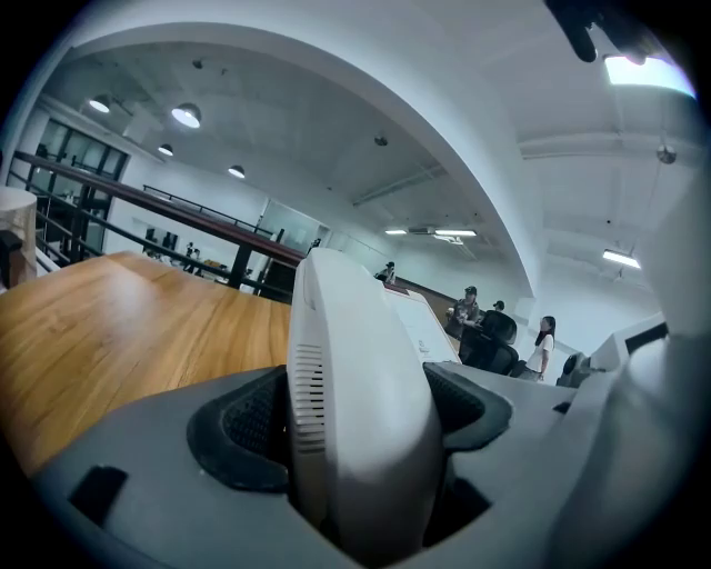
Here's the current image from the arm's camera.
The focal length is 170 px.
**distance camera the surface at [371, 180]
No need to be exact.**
That's 430 centimetres.

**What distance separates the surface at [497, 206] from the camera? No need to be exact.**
The depth is 131 centimetres.

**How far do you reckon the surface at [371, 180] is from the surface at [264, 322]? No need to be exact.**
It comes to 492 centimetres.

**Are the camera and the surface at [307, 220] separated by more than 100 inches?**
yes

